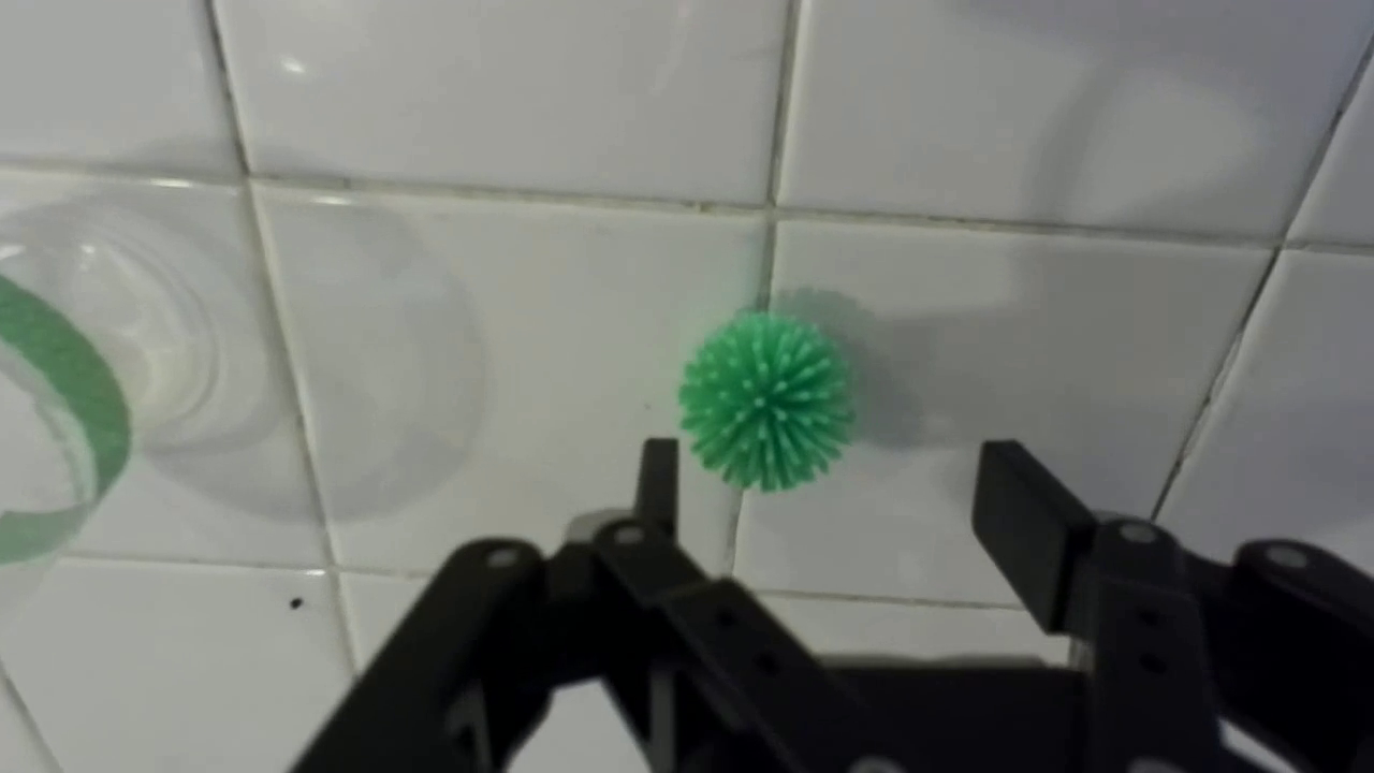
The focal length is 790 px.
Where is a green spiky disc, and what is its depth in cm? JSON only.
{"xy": [765, 382], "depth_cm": 17.1}
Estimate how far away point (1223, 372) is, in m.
0.19
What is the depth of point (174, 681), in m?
0.25
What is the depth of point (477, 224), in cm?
17.2
